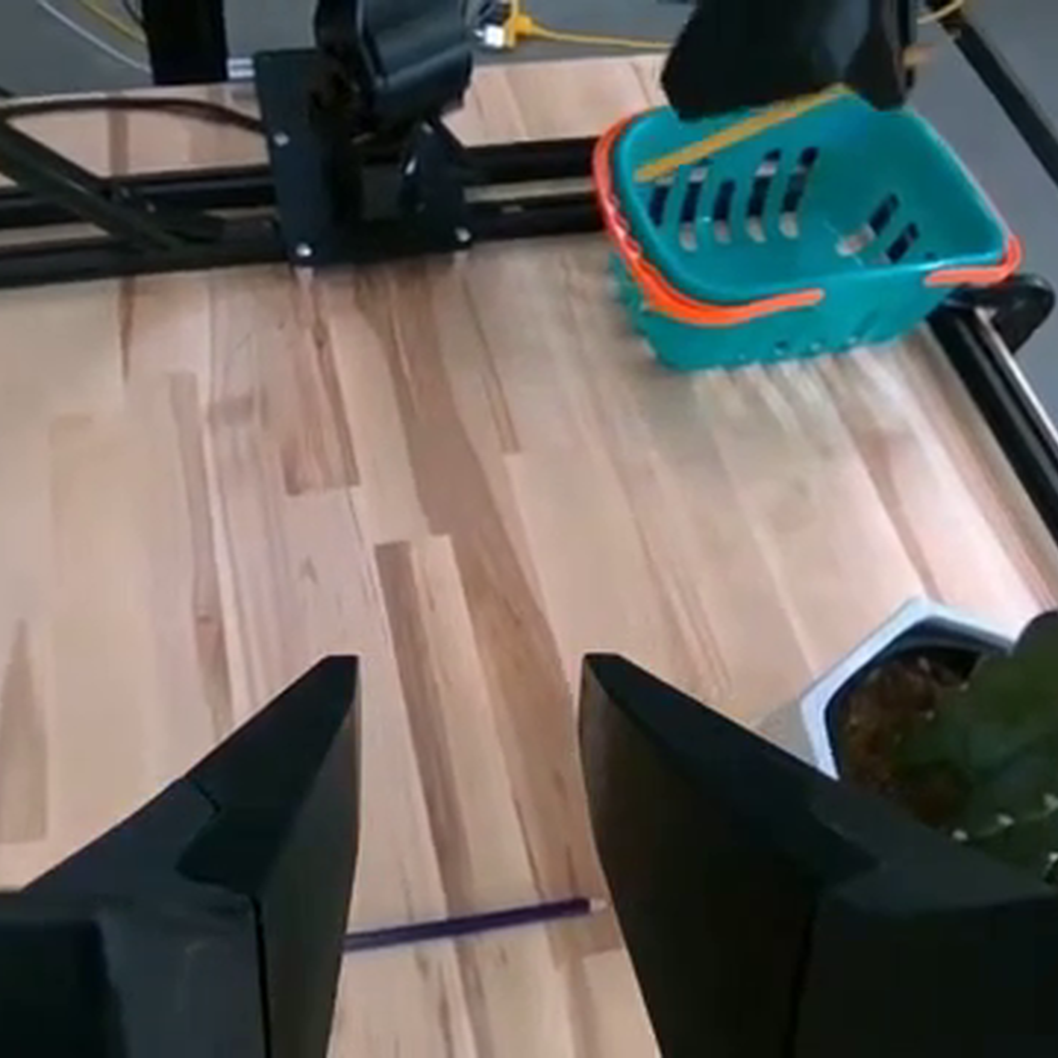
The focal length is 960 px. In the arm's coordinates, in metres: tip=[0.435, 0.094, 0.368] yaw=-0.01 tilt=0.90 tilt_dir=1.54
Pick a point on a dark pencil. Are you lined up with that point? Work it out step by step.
Dark pencil: pixel (465, 921)
Going straight down, the gripper lands at: (391, 1001)
Offset right in the picture ≈ 0.035 m
Offset up in the picture ≈ 0.034 m
Picture right, in the arm's axes = (cos(yaw), sin(yaw)) = (cos(-0.01), sin(-0.01)) = (1.000, -0.010)
Picture up, in the arm's axes = (-sin(yaw), cos(yaw)) = (0.010, 1.000)
Move = offset right × picture right + offset up × picture up = 0.035 × (1.000, -0.010) + 0.034 × (0.010, 1.000) = (0.035, 0.034) m
Goal = tip + move = (0.435, 0.094) + (0.035, 0.034) = (0.470, 0.128) m
Distance to move = √(0.035² + 0.034²) = 0.049 m
Lined up (within 0.02 m)? 0.049 ≥ 0.02, so no
